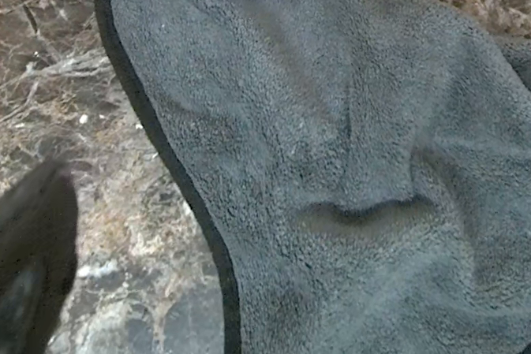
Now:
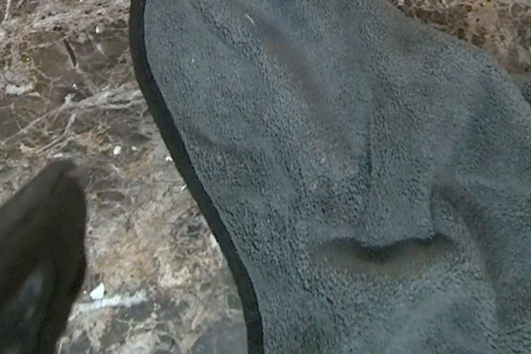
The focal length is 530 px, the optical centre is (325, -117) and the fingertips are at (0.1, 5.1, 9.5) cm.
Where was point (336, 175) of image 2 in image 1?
[314, 140]
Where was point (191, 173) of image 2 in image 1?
[163, 141]
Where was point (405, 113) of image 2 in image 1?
[386, 77]
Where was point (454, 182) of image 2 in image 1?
[434, 144]
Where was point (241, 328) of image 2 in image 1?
[216, 294]
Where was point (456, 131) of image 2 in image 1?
[437, 93]
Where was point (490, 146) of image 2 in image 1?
[470, 107]
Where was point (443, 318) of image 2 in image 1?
[422, 278]
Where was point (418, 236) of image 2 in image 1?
[398, 198]
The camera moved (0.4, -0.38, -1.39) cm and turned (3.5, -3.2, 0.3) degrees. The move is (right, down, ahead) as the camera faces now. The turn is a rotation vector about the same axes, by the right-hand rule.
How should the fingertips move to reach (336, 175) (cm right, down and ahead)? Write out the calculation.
Same point in image 1: (314, 140)
Lens distortion: small
Without the rotation = (314, 140) rotated by (-3.5, 3.2, -0.3) degrees = (345, 181)
Parallax in x = 345 - 336 = 9 px, too small to triangulate
Depth ~ 24.8 cm
Right of the camera ~ 0.5 cm
Down from the camera ~ 12.8 cm
From the fingertips = (right, down, depth) - fingertips = (0.5, 12.8, 24.8) - (0.1, 5.1, 9.5) = (0.4, 7.7, 15.3) cm
Would the fingertips close on that exact spot? no
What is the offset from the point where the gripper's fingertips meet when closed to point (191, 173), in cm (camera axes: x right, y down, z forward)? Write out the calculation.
Same point in image 1: (163, 141)
Lens distortion: small
Without the rotation = (163, 141) rotated by (-3.5, 3.2, -0.3) degrees = (192, 179)
Parallax in y = 179 - 173 = 6 px, too small to triangulate
Depth ~ 26.5 cm
Right of the camera ~ -6.8 cm
Down from the camera ~ 13.6 cm
From the fingertips = (right, down, depth) - fingertips = (-6.8, 13.6, 26.5) - (0.1, 5.1, 9.5) = (-6.9, 8.5, 17.0) cm
Would the fingertips close on that exact spot? no
